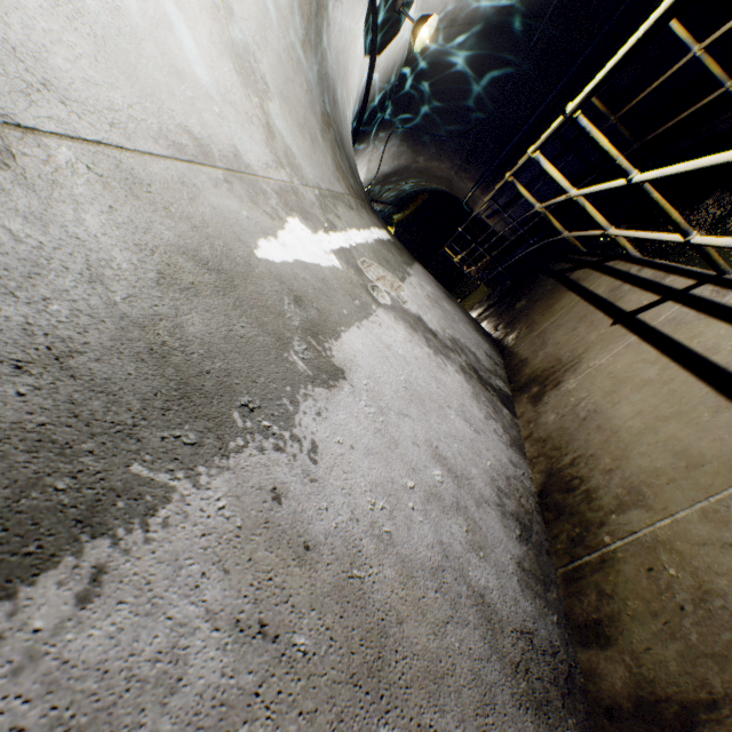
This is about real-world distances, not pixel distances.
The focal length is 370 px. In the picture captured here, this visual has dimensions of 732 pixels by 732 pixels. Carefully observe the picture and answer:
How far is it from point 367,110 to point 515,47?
2.68 m

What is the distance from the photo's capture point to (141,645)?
0.52 meters

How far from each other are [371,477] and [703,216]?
20.1ft

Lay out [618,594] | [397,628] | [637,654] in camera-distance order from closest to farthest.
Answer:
[397,628]
[637,654]
[618,594]

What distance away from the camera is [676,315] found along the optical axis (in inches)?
81.7

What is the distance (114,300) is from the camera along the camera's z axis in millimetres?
871

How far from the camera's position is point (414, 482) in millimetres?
1253

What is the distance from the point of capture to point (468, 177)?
8.95 m

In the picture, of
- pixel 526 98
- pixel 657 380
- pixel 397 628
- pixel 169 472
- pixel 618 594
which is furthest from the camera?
pixel 526 98

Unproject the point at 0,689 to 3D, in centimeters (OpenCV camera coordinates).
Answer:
(-42, 37, 42)

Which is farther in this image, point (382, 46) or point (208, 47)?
point (382, 46)

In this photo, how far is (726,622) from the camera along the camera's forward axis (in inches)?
38.5

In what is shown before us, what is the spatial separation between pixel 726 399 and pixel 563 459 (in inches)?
28.6

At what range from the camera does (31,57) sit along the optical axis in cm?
106

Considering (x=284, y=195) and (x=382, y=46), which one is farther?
(x=382, y=46)

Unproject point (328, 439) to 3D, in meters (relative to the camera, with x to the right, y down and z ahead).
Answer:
(-0.11, 0.22, 1.09)

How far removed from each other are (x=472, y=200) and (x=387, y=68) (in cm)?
481

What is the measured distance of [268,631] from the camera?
0.64 m

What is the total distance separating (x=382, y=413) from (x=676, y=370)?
1496 millimetres

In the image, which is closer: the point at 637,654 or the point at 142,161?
the point at 637,654

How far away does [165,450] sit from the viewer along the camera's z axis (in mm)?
728

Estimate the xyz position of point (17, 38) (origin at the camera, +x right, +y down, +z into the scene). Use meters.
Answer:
(-1.00, -0.94, 1.05)

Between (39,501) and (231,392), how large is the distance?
0.45 metres
